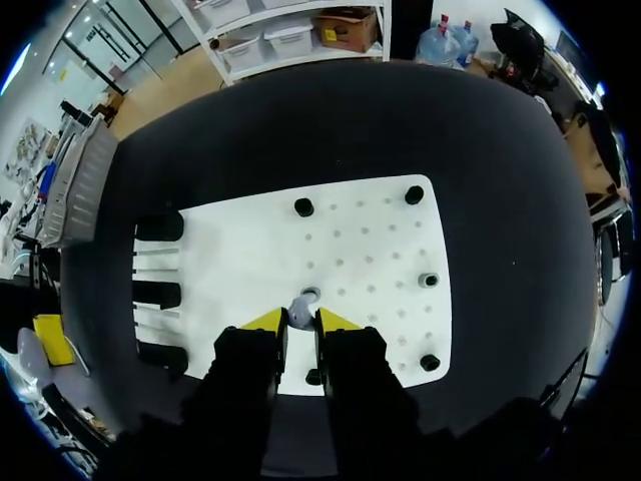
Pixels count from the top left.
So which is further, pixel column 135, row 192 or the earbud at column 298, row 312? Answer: Pixel column 135, row 192 is the farther one.
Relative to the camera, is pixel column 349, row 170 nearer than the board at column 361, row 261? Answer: No.
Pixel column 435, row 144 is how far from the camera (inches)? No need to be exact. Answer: That's 6 inches.
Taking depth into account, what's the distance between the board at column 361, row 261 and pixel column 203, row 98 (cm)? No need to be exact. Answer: 29 centimeters
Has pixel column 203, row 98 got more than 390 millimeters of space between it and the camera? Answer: No.
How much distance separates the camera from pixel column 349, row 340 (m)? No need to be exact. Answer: The camera is 0.08 meters from pixel column 349, row 340.
